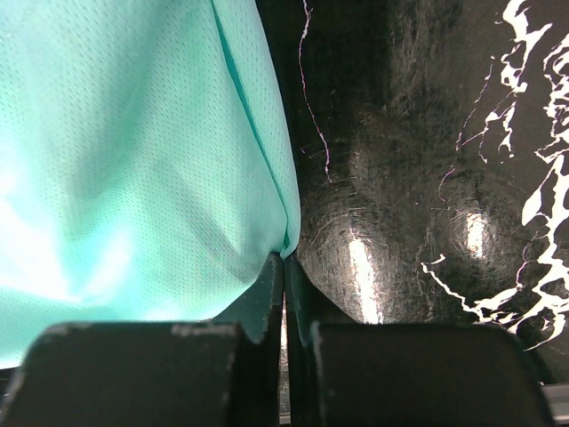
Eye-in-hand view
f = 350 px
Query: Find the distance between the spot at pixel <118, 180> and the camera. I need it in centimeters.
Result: 12.2 centimeters
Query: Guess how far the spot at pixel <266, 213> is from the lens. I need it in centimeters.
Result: 13.1 centimeters
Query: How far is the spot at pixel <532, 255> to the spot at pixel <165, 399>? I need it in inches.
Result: 6.6 inches
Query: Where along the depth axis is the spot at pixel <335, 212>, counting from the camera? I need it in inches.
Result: 5.4 inches
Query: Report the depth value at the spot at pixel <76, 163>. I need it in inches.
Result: 4.5 inches
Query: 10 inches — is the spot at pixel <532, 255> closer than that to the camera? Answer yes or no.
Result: yes
